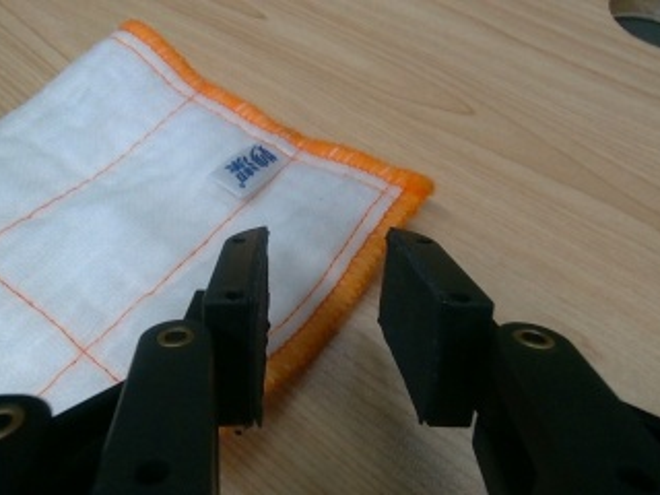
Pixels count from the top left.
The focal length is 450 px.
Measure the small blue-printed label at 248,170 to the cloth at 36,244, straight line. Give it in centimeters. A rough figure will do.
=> 7cm.
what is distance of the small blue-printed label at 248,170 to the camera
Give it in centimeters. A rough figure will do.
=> 15cm.
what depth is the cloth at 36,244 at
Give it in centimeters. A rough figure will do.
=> 14cm.
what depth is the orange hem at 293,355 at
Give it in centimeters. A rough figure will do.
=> 12cm.
